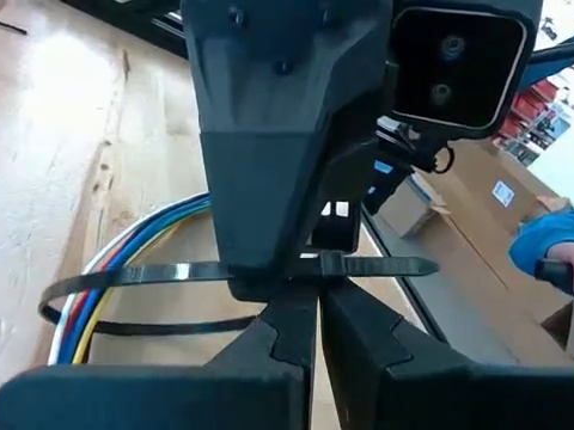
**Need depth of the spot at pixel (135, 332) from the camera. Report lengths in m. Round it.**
0.15

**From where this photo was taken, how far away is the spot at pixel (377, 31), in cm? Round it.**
10

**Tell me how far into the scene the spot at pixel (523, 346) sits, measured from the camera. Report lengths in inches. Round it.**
81

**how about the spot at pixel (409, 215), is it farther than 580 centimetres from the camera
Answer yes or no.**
No.

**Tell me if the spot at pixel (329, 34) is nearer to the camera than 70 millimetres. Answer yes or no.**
No.

